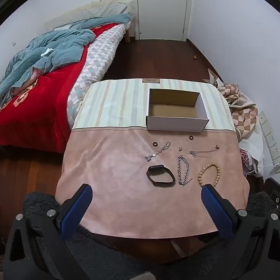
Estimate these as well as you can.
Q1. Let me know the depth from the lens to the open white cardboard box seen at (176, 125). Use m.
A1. 0.372

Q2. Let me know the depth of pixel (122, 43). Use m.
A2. 1.789

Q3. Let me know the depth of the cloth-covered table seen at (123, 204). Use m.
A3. 0.303

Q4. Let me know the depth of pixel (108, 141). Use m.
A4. 0.392

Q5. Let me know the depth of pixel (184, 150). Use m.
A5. 0.368

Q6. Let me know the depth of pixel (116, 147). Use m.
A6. 0.381

